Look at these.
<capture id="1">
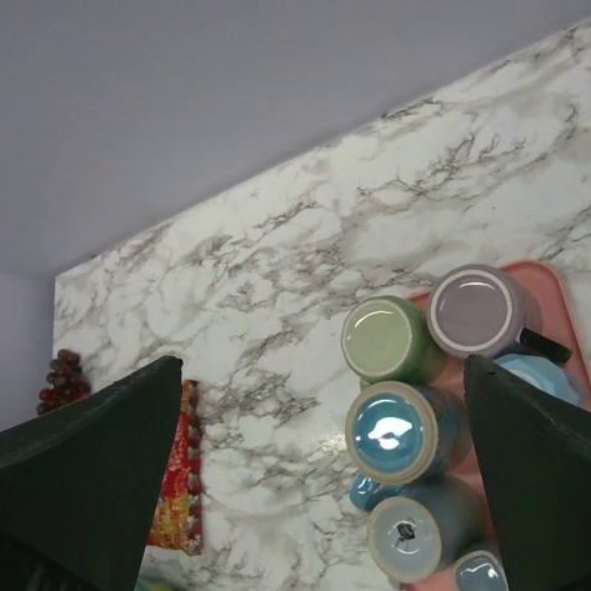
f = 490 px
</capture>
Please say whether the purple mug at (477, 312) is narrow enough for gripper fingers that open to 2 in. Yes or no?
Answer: no
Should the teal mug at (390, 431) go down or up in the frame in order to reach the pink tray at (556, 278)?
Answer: up
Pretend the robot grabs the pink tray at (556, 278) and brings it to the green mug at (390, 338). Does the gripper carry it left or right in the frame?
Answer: left
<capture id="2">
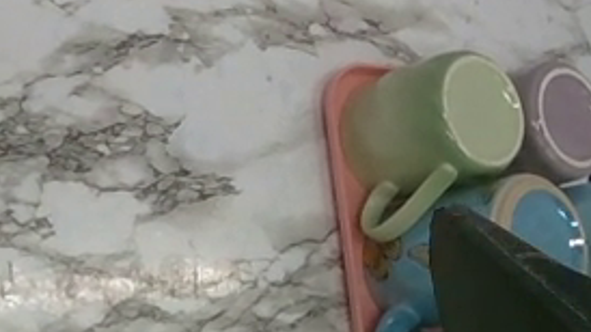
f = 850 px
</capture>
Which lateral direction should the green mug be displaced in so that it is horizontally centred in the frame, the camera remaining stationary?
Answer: left
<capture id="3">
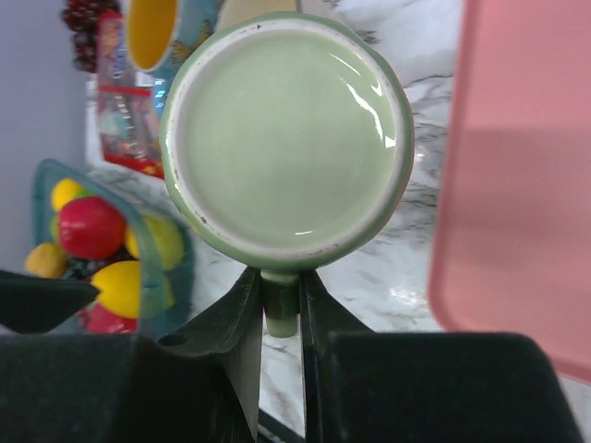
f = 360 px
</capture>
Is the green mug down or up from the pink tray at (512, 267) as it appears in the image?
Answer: up
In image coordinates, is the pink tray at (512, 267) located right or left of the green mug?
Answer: right
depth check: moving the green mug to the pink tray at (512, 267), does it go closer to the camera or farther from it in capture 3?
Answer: farther
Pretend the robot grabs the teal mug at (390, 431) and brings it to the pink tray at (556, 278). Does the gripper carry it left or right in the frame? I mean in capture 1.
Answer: right
